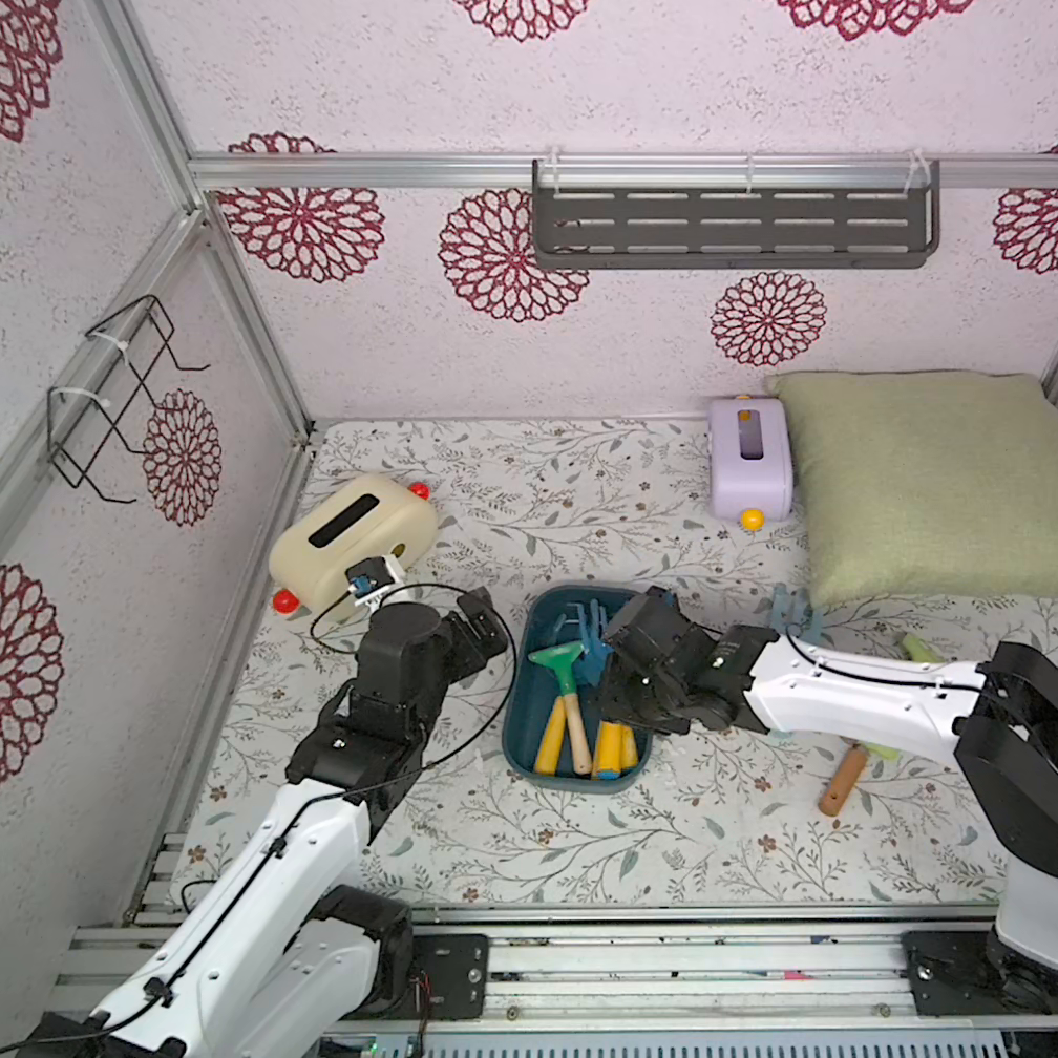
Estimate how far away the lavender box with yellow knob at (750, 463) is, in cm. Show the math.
Endpoints: (706, 463), (795, 463)
Real span ≈ 11.8 cm
Span in pixels = 795 - 706 = 89 px
Focal length ≈ 780 px
Depth = focal length * real span / span in pixels = 780 * 11.8 / 89 = 103.4 cm
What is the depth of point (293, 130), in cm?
92.2
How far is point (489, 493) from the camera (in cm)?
115.4
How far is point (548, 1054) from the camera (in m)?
0.722
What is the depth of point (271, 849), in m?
0.512
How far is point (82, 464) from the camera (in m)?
0.744
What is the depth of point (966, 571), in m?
0.951
